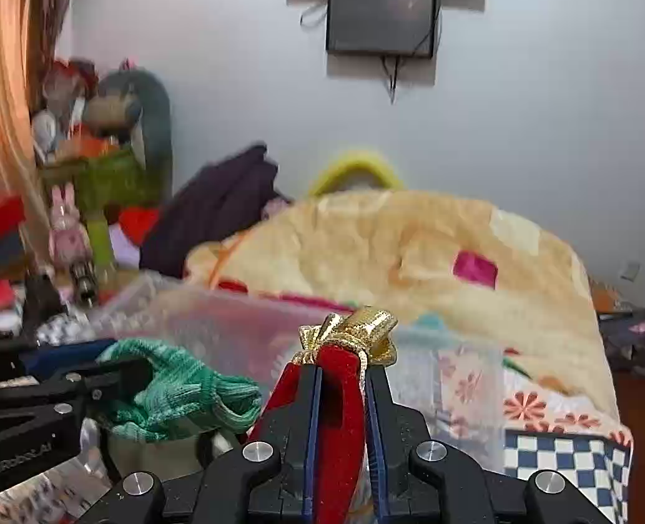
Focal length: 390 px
- Tell me: the red velvet pouch at (336, 432) or the bin at (223, 320), which is nearer the camera?
- The red velvet pouch.
- So how far away from us is the gold bow at (358, 329) in this picture?
- Approx. 12.7 cm.
- Compute the norm of the vector from the bin at (223, 320) to the red velvet pouch at (336, 432).
- Approx. 18.0 cm.
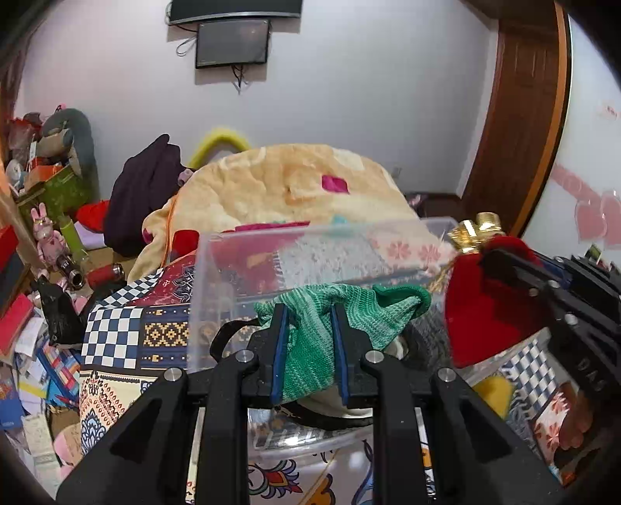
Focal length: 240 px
- Tell me: the spot at (178, 350) or the cream blanket at (280, 190), which is nearer the camera?
- The spot at (178, 350).
- So how far away from us is the patterned bedspread at (116, 349) in this picture?
- Approx. 15.9 cm.
- Compute the norm of the vector from the patterned bedspread at (116, 349) to the dark bag at (143, 190).
- Approx. 57.7 cm.
